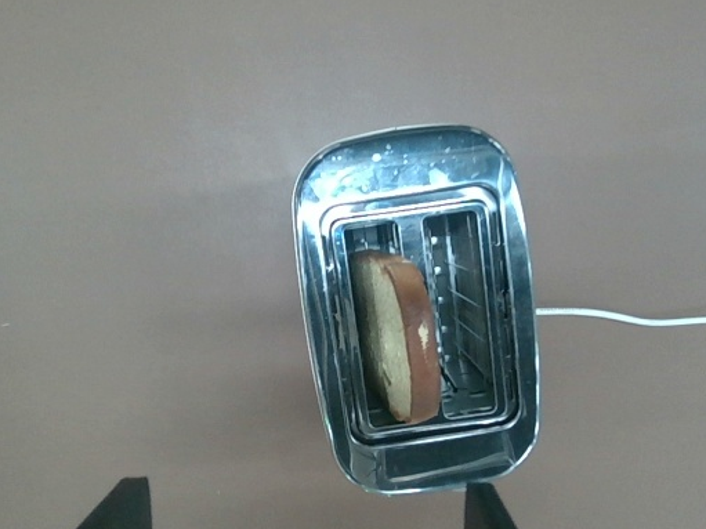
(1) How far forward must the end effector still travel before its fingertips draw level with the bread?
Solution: 6 inches
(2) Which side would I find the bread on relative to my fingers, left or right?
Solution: right
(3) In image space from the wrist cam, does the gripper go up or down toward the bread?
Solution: up
